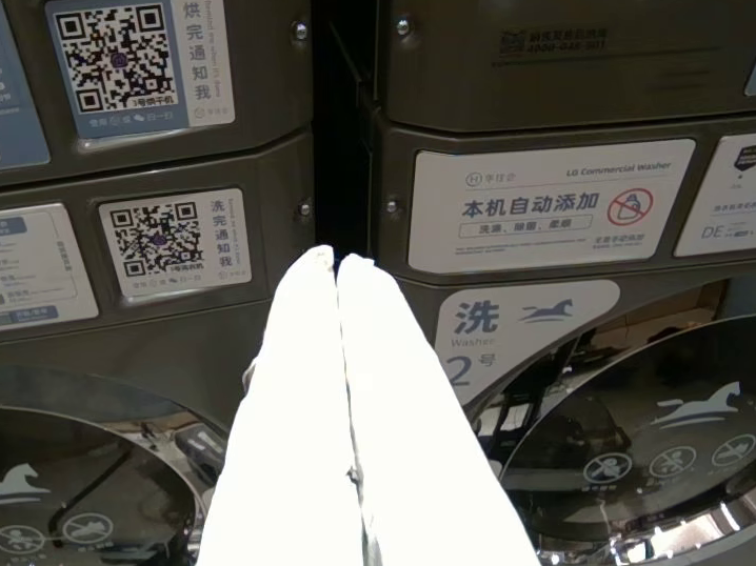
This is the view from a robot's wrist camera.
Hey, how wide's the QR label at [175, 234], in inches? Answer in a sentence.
That'd be about 3.9 inches.

